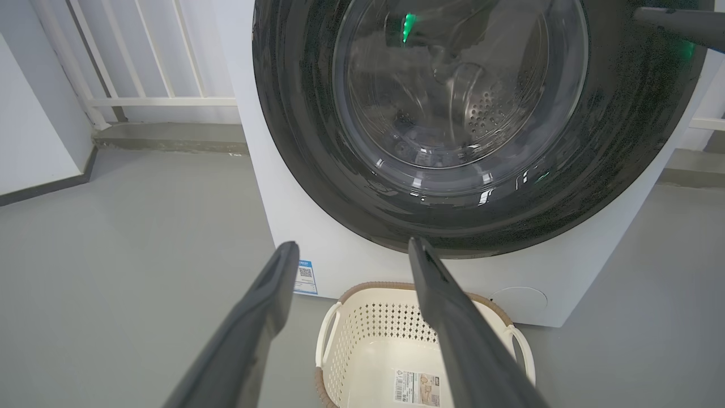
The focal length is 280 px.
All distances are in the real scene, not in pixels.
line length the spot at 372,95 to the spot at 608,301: 67 centimetres
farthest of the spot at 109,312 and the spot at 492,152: The spot at 109,312
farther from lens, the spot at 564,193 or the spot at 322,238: The spot at 322,238
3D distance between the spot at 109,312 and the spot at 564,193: 93 centimetres
